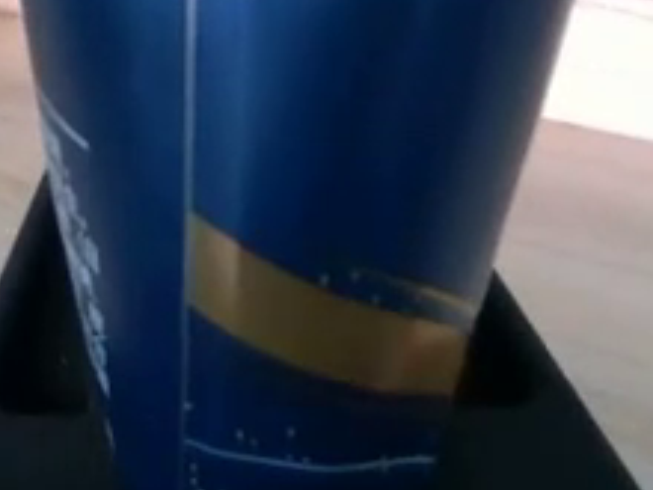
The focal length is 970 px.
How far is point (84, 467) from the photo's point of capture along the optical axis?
0.250 ft

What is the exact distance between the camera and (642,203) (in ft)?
1.67

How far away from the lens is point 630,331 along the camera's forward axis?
0.42 meters

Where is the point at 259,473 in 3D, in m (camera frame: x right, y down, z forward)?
(-0.005, 0.015, 0.068)

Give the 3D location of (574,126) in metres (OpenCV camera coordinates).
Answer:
(0.135, -0.067, 0.576)

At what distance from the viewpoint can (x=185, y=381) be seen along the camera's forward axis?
63 millimetres

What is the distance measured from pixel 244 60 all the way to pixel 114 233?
1.6 cm

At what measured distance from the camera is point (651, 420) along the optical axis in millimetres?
372

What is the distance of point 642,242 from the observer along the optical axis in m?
0.47

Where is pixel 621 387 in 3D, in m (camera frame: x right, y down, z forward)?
(0.104, 0.051, 0.384)

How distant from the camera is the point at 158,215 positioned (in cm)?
5.7

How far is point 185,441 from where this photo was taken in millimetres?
66

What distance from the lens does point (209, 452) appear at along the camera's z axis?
67mm
